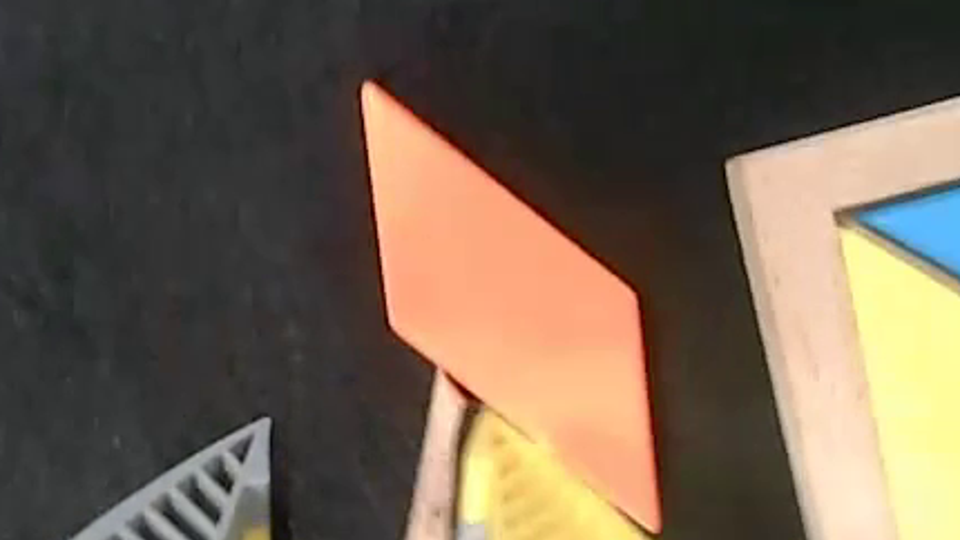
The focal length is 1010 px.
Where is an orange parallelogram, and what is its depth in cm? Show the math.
Location: (519, 306)
Endpoints: (453, 378), (566, 237)
Size in the image = sqrt((566 - 453)^2 + (378 - 237)^2) = 181 px
Real size: about 2.5 cm
Distance from the camera = focal length * real size / size in the image = 1010 * 2.5 / 181 = 14.0 cm
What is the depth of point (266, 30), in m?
0.146
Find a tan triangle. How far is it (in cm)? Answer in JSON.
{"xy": [438, 525], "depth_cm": 14.7}
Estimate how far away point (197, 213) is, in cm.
15.2
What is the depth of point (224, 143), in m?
0.149
